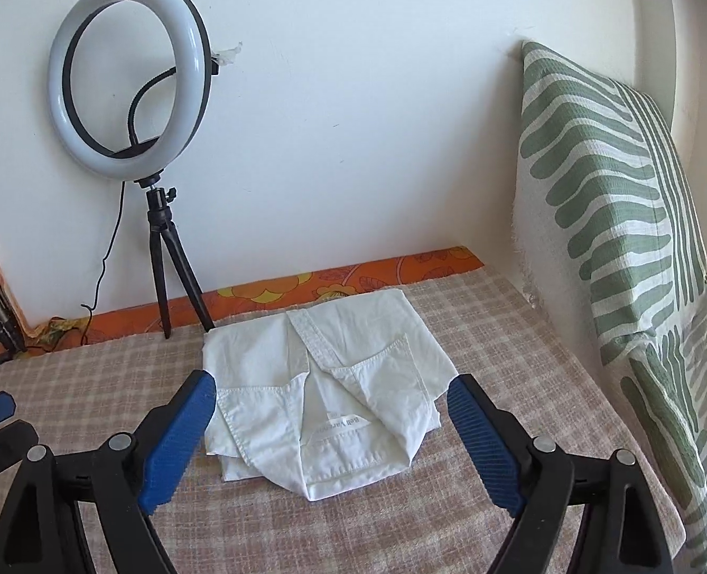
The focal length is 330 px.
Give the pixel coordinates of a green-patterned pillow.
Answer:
(634,251)

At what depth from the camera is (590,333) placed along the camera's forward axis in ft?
1.312

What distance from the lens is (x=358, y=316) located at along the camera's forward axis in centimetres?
37.8

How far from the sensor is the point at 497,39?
1.221 ft

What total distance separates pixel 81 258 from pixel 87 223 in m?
0.067

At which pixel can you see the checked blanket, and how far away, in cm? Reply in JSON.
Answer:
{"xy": [327, 546], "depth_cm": 21.0}

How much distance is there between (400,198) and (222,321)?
32.9cm

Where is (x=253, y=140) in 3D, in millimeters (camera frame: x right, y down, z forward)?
(-129, -195, 386)

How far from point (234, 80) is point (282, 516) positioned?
481 millimetres

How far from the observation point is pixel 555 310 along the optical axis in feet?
1.447

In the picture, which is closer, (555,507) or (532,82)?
(555,507)

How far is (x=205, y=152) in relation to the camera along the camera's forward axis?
1.226 ft

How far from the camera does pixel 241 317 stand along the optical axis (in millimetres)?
434

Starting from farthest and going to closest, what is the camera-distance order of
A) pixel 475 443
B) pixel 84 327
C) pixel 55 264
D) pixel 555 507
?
pixel 84 327
pixel 55 264
pixel 475 443
pixel 555 507

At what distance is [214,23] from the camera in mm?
269

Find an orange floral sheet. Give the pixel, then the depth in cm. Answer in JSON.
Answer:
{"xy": [380, 272], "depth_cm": 53.7}

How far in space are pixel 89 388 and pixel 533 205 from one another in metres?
0.717

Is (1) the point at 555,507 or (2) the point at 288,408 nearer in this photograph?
(1) the point at 555,507

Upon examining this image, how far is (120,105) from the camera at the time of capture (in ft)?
0.942

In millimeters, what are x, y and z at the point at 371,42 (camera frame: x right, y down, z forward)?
(31, -326, 345)
